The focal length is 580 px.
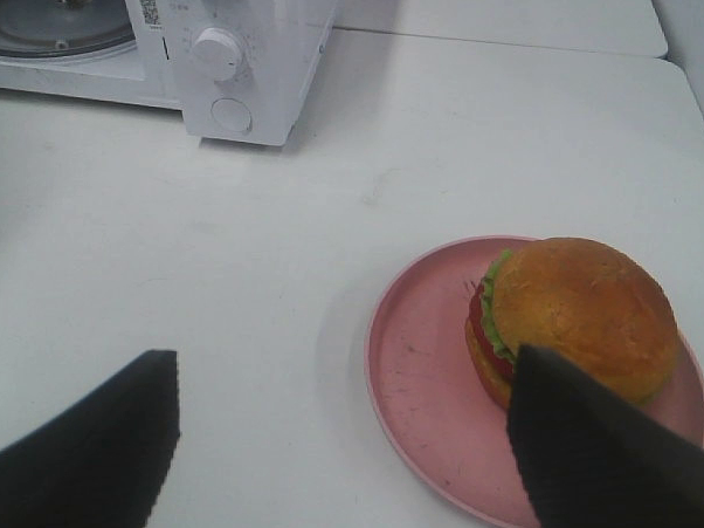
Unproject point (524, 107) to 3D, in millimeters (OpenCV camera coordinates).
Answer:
(179, -163, 603)

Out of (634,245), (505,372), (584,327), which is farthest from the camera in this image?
(634,245)

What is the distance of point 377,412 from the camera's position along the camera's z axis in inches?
14.38

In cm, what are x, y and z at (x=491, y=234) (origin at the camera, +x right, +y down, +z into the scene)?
(11.7, -2.5, 48.9)

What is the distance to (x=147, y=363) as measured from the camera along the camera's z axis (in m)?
0.11

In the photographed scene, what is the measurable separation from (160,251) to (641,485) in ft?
1.43

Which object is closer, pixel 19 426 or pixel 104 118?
pixel 19 426

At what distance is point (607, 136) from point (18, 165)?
55.8 cm

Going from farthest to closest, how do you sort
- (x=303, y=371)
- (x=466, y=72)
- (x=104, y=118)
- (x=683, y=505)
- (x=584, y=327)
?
(x=466, y=72)
(x=104, y=118)
(x=303, y=371)
(x=584, y=327)
(x=683, y=505)

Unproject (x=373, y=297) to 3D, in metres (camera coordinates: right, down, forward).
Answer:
(0.016, 0.026, 0.444)

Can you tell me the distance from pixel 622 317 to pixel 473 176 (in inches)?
9.67

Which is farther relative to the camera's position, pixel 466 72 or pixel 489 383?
pixel 466 72

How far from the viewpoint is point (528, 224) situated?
0.50 m

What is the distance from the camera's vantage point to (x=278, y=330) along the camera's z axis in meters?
0.42

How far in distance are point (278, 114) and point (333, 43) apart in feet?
0.71

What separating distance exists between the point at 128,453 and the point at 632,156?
0.57 metres

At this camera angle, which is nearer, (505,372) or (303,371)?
(505,372)

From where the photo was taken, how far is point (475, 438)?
37.1 centimetres

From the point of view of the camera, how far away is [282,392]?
15.47 inches

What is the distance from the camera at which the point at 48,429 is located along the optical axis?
8.6 centimetres

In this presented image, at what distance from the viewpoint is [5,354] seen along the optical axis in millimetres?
406

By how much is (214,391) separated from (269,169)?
224mm

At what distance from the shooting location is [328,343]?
0.42m
